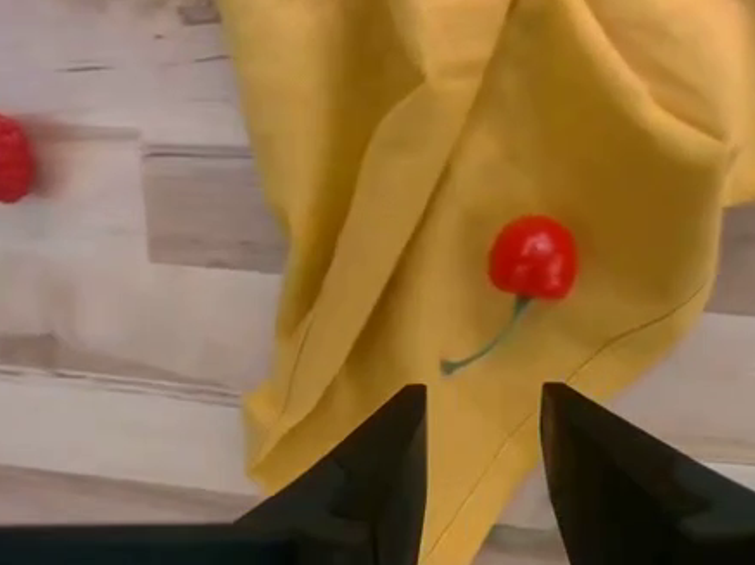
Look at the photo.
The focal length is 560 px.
Where would the red toy cherry seen at (532, 258) land, top or bottom, once the image is given a quarter-turn clockwise?
a. bottom
b. top
Answer: a
Scanning this image right to left, as in Arabic, would you reach the red toy cherry seen at (532, 258) after or before the centre?
a. after
b. before
Answer: b
